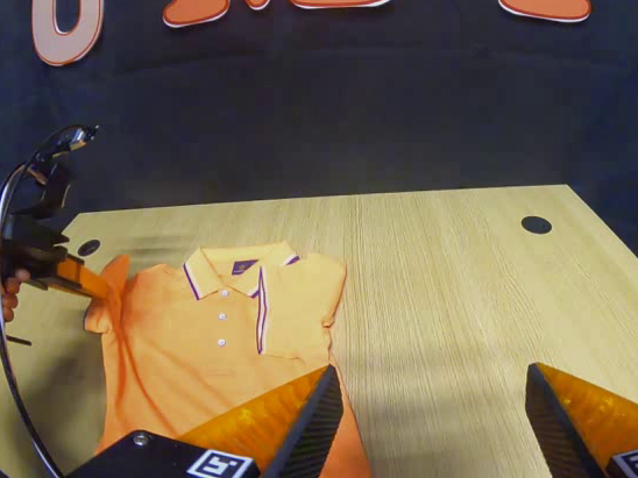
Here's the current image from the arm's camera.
- Give the pixel coordinates of the shirt.
- (225, 336)
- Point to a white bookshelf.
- not in the image
